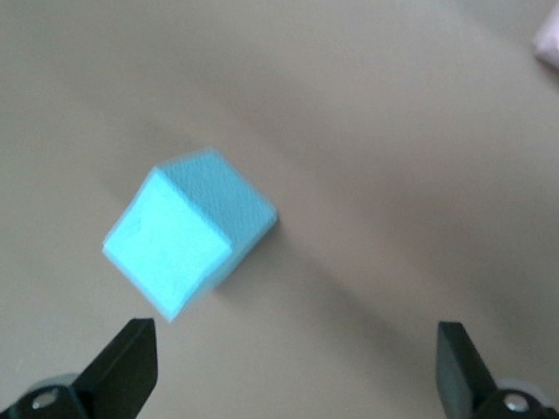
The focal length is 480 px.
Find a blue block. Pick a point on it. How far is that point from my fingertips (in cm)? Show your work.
Where the fingertips would meet: at (301, 332), depth ≈ 16.4 cm
Blue block: at (194, 221), depth ≈ 25.2 cm
Ahead = object depth − fingertip depth = 25.2 − 16.4 = 8.8 cm
Right of the fingertips ≈ -6.2 cm
Down from the fingertips ≈ -2.6 cm
Distance = √(ahead² + right² + down²) = √(8.8² + (-6.2)² + (-2.6)²) = 11.1 cm
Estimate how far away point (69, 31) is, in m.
0.322
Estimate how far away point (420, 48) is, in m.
0.261
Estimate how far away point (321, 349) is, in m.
0.314
